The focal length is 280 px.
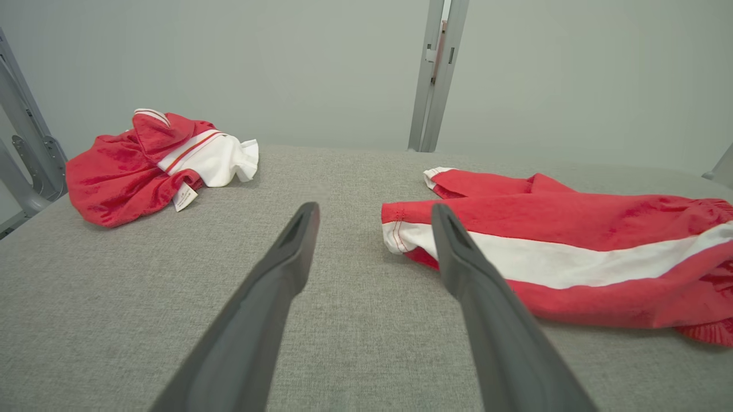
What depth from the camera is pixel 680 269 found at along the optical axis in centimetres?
18.7

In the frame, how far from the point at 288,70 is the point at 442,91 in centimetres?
37.9

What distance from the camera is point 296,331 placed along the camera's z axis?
0.189 m

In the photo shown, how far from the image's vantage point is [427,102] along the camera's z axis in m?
0.713

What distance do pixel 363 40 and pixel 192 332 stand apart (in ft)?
2.101

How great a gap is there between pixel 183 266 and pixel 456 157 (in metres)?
0.396

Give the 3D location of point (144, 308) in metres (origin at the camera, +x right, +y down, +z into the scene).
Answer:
(-0.160, 0.080, 0.195)

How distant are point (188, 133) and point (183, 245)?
0.506 ft

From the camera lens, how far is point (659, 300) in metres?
0.181

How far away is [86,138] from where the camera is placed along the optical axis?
727mm

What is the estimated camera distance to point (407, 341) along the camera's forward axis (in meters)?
0.189

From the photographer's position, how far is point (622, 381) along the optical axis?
0.572 ft

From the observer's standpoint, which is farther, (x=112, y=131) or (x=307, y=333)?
(x=112, y=131)

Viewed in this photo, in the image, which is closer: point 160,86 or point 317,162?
point 317,162

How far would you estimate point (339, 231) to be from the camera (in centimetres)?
27.0

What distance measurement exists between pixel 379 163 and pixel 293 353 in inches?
10.98

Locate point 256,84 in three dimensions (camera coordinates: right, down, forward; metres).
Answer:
(-0.267, -0.274, 0.674)

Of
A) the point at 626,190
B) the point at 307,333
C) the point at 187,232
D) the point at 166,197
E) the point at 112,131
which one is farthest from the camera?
the point at 112,131

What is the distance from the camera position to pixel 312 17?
0.603m

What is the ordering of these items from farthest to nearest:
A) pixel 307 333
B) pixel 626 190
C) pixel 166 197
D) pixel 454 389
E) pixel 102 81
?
pixel 102 81
pixel 626 190
pixel 166 197
pixel 307 333
pixel 454 389

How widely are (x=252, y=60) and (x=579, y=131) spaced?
867 mm

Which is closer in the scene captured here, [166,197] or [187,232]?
[187,232]

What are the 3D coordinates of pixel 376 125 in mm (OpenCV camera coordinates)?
(27, -190, 741)
